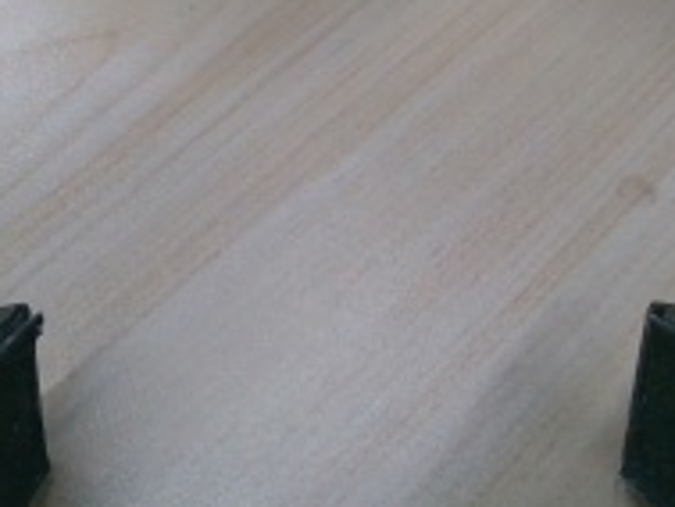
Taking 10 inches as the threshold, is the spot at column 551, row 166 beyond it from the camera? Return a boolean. false
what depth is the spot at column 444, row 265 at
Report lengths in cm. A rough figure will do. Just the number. 12
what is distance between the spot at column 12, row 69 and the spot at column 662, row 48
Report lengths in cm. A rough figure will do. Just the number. 12
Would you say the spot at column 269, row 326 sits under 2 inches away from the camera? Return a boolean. false
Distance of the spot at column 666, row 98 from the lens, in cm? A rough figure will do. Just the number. 14
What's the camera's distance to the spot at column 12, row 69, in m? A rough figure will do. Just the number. 0.13
